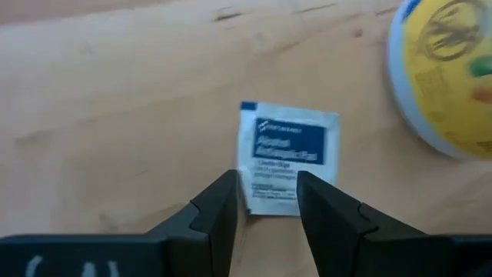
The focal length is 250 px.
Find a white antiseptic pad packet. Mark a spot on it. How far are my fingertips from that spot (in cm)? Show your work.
Where the fingertips would meet: pixel (270, 183), depth ≈ 11.0 cm
White antiseptic pad packet: pixel (287, 135), depth ≈ 11.9 cm
Forward = object depth - fingertip depth = 11.9 - 11.0 = 0.9 cm
Right of the fingertips ≈ 0.9 cm
Down from the fingertips ≈ -2.1 cm
Straight-line distance = √(forward² + right² + down²) = √(0.9² + 0.9² + (-2.1)²) = 2.5 cm
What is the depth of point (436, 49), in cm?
10.9
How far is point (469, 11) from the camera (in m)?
0.097
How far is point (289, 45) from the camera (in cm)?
12.5
